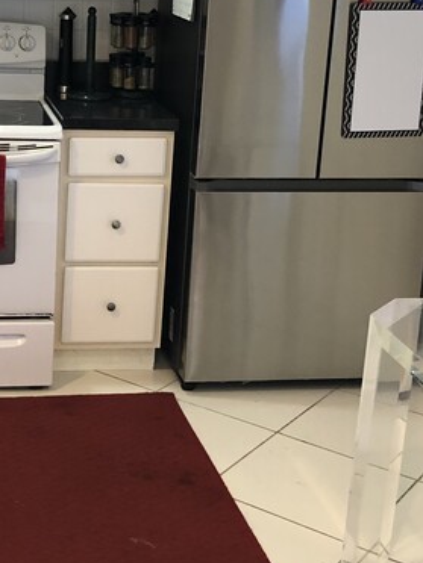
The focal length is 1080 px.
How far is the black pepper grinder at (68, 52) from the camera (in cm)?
388.7
